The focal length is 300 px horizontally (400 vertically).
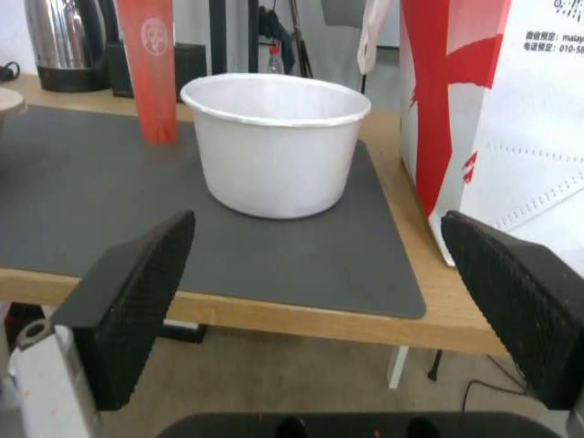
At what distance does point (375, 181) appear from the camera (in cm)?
43.6

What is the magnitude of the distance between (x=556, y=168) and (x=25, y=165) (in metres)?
0.594

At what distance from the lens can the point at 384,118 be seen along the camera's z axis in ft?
2.491

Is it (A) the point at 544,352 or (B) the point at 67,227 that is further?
(B) the point at 67,227

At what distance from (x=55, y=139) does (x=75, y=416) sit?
0.550 meters

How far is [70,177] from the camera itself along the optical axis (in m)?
0.371

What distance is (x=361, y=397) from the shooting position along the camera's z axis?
1096mm

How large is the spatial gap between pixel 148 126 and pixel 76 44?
1.364ft

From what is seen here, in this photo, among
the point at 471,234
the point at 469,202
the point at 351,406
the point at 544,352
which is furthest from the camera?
the point at 351,406

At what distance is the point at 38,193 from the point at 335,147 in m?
0.335

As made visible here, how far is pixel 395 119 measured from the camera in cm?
77.2

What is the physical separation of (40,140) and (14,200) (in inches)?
7.40

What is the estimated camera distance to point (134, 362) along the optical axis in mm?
79

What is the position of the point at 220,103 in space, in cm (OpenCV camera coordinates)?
(-10.4, -12.4, 42.4)

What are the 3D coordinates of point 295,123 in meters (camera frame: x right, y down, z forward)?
(0.003, -0.064, 0.268)

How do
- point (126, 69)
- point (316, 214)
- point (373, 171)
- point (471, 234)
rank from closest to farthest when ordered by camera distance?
1. point (471, 234)
2. point (316, 214)
3. point (373, 171)
4. point (126, 69)

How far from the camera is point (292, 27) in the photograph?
259.5cm

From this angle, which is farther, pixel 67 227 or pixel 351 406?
pixel 351 406

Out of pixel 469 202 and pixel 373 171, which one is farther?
pixel 373 171

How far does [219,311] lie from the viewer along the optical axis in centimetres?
22.6

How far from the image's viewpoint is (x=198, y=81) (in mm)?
386

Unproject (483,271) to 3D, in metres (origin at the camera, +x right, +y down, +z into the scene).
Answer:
(0.063, 0.013, 0.097)

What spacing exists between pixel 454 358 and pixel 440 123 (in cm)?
124.4
